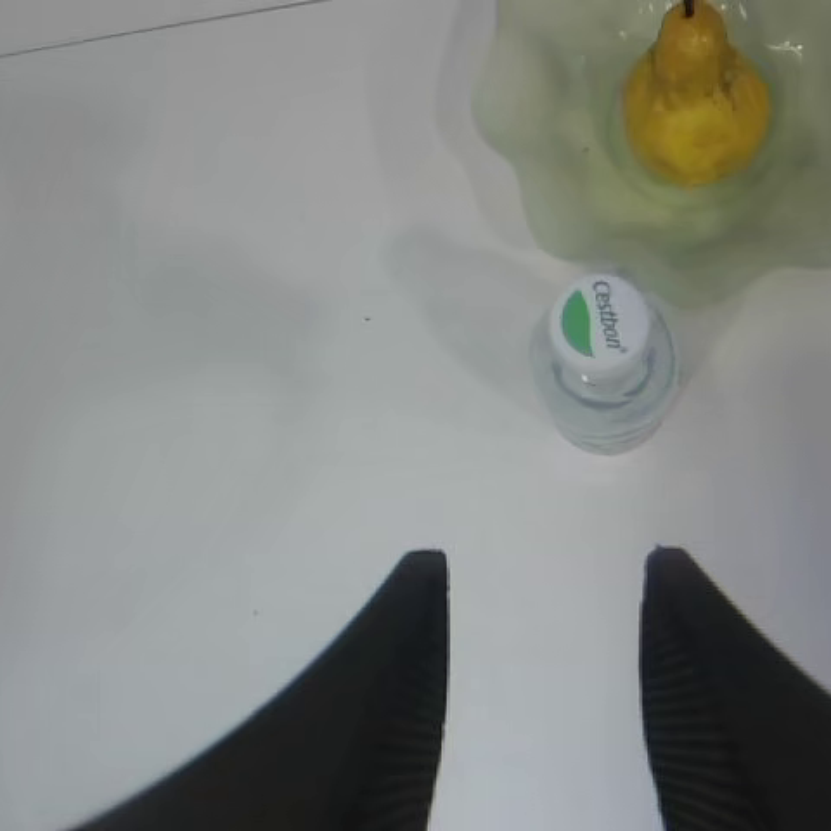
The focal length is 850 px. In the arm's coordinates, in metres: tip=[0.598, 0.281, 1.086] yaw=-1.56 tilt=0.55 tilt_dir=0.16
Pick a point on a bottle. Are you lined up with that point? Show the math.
Bottle: at (605, 364)
Spot straight below the gripper: (590, 561)
Offset right in the picture ≈ 0.009 m
Offset up in the picture ≈ 0.063 m
Picture right, in the arm's axes = (cos(yaw), sin(yaw)) = (cos(-1.56), sin(-1.56)) = (0.011, -1.000)
Picture up, in the arm's axes = (-sin(yaw), cos(yaw)) = (1.000, 0.011)
Move = offset right × picture right + offset up × picture up = 0.009 × (0.011, -1.000) + 0.063 × (1.000, 0.011) = (0.063, -0.008) m
Target = tip + move = (0.598, 0.281) + (0.063, -0.008) = (0.661, 0.273) m
Distance to move = √(0.063² + (-0.008)²) = 0.064 m
Lined up (within 0.02 m)? 0.064 ≥ 0.02, so no
